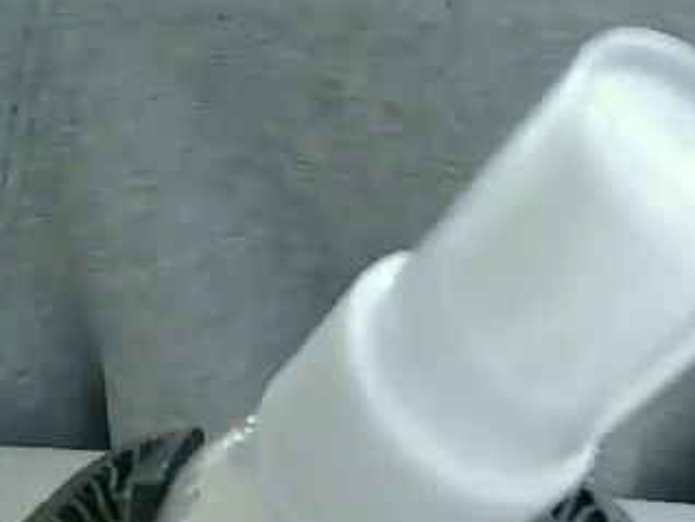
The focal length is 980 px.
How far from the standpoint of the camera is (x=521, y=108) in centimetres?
30.8

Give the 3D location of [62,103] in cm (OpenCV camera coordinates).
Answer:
(-9.7, -5.3, 34.0)

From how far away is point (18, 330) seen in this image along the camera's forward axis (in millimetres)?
403

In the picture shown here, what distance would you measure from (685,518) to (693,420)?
0.037 m

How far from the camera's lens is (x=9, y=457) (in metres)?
0.421

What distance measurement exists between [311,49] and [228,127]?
41 mm

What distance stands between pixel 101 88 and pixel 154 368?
0.113 metres

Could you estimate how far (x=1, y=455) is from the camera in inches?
16.68

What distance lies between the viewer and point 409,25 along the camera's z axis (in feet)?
0.993

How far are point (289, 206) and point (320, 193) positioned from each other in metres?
0.013

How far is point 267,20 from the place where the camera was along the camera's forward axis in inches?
12.30

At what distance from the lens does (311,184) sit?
337 mm

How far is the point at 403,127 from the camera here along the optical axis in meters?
0.318

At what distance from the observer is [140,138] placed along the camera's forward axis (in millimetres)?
340

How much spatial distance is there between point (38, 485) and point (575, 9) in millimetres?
277

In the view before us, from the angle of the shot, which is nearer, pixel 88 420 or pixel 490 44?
pixel 490 44

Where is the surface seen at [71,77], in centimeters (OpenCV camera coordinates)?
(-9.2, -6.1, 33.5)

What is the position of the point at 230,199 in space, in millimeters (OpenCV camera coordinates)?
(-41, -21, 346)

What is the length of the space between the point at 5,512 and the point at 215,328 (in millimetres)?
115
